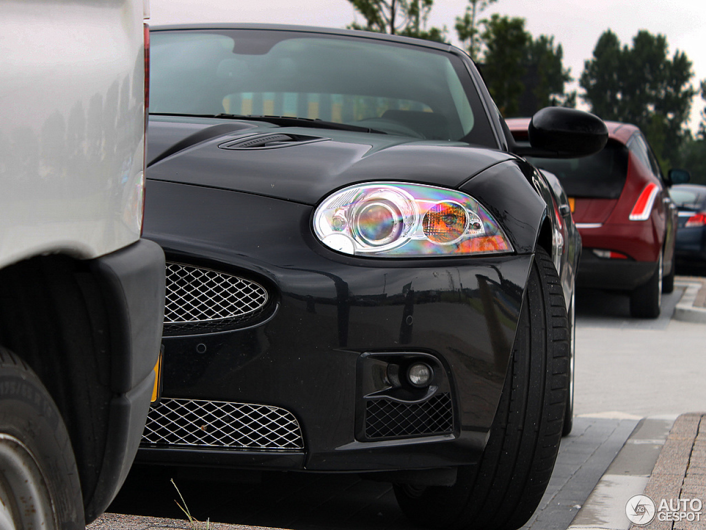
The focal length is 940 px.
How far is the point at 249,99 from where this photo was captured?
361 cm

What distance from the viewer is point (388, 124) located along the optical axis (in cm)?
354

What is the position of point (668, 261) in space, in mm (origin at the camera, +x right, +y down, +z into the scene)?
(3445, -33, 10258)

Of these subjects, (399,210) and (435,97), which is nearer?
(399,210)

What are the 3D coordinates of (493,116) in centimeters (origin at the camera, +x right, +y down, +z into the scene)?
(55, -59, 371)

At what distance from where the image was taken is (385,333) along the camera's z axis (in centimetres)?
231

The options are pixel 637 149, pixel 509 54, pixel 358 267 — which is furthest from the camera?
pixel 509 54

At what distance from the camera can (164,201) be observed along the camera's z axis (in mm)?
2395

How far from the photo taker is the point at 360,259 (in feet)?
7.73

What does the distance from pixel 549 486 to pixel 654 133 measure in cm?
7793

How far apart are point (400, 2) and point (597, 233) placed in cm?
1040

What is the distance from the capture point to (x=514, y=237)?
2.53m

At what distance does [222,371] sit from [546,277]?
1072 mm

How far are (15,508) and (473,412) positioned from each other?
4.26ft

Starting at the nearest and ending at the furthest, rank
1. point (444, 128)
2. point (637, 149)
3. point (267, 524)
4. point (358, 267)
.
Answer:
point (358, 267)
point (267, 524)
point (444, 128)
point (637, 149)

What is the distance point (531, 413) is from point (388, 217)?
694 millimetres

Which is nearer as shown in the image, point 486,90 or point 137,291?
point 137,291

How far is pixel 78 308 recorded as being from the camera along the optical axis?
152 centimetres

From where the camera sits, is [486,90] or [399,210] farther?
[486,90]

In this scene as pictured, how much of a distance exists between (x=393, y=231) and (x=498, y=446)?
0.68 m

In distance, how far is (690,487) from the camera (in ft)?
9.77

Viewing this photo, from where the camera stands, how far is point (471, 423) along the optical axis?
95.2 inches

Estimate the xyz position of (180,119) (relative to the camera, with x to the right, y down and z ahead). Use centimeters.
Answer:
(-56, -47, 302)
